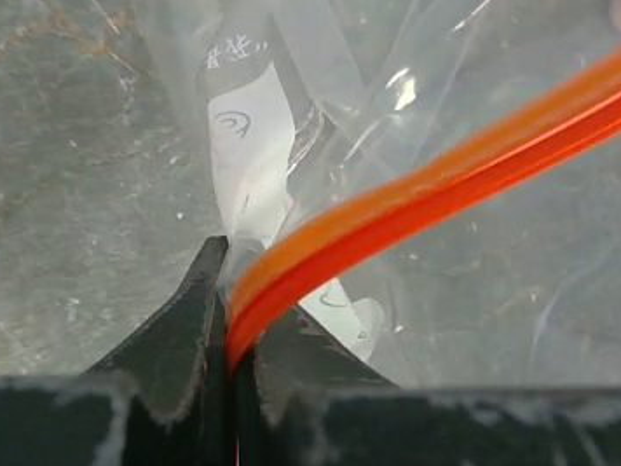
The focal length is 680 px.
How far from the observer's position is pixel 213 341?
0.093 meters

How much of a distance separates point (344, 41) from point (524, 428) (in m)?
0.375

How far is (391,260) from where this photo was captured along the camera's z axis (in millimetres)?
417

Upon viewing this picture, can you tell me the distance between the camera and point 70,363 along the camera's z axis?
0.297 m

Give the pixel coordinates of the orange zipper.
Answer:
(546, 112)

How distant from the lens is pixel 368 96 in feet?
1.320

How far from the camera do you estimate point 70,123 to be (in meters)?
0.292

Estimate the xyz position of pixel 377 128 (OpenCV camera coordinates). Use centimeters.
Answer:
(3.9, -6.2, 40.6)

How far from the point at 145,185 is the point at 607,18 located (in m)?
0.419

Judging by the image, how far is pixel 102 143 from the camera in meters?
0.302

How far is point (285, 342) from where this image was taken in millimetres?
94

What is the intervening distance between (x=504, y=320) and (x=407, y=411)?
0.468 metres

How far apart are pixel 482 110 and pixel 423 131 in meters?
0.060

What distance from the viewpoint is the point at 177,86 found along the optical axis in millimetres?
325

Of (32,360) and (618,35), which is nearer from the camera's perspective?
(32,360)

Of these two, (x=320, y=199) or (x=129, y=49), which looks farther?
(x=320, y=199)

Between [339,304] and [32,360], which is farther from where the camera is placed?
[339,304]

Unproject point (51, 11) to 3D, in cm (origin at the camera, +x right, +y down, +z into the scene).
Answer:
(-11.5, -9.8, 28.4)
